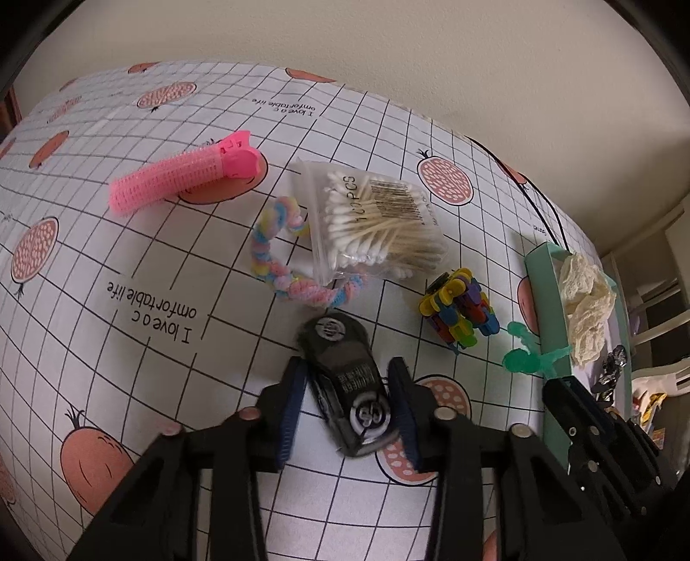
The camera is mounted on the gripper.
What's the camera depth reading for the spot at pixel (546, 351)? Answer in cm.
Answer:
17.2
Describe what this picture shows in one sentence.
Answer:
A black gripper reaches around a small dark object on a table covered with a white grid-and-fruit-print cloth, with a bag of cotton swabs, a pink hair roller, a pastel fuzzy band and a colourful toy nearby.
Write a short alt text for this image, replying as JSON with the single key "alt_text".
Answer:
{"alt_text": "Black gripper over a small dark object on a grid-patterned tablecloth, surrounded by small household items"}
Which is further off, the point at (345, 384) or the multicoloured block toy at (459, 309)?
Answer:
multicoloured block toy
